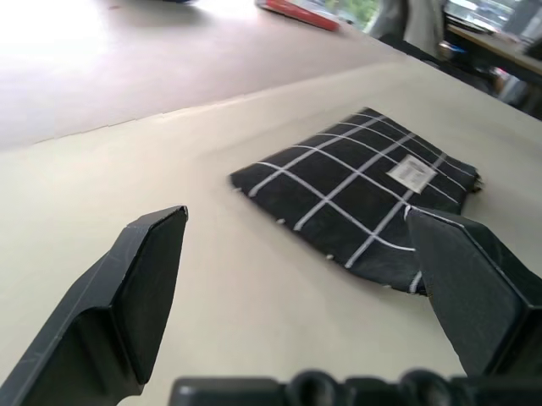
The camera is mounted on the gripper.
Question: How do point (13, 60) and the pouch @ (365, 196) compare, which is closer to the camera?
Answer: pouch @ (365, 196)

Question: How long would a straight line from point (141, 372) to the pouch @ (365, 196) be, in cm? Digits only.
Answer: 18.0

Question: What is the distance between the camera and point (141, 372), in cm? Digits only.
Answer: 7.1

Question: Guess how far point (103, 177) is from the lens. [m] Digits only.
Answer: 0.198

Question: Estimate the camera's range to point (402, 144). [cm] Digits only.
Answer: 29.9

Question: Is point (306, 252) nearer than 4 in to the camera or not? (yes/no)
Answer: no

